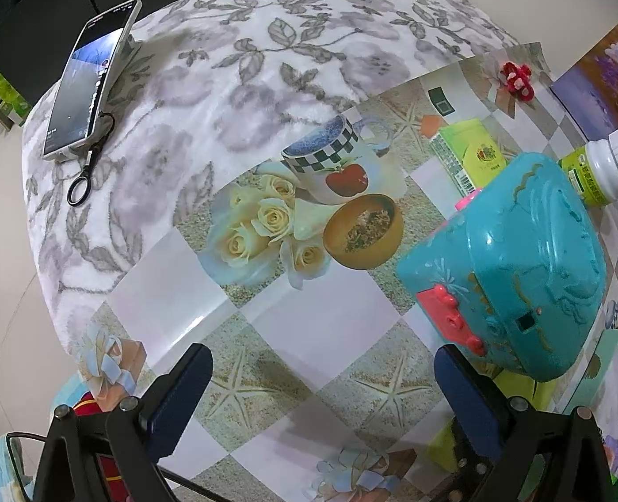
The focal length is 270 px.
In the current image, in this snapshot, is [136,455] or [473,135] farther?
[473,135]

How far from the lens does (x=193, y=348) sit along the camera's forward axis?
0.321 ft

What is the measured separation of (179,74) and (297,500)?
1.077ft

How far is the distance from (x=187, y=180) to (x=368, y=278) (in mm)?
125

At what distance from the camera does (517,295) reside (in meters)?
0.07

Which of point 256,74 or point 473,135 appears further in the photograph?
point 256,74

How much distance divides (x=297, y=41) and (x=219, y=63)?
71mm

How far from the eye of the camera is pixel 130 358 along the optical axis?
12.8 cm

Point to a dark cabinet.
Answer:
(40, 14)

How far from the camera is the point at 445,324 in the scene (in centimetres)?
11.8

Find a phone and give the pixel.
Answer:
(88, 81)

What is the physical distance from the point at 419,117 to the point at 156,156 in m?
0.19

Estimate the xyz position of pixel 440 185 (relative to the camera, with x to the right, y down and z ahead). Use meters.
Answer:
(0.089, -0.046, 0.165)

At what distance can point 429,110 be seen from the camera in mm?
176

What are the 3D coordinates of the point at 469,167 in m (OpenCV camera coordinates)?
(0.102, -0.056, 0.147)

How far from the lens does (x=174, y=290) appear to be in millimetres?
136

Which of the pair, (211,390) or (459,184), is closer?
(211,390)

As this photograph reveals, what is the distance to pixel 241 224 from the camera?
143mm

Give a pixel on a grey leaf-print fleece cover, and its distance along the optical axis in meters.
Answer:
(243, 55), 0.181 meters

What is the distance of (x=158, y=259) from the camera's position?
0.14 meters
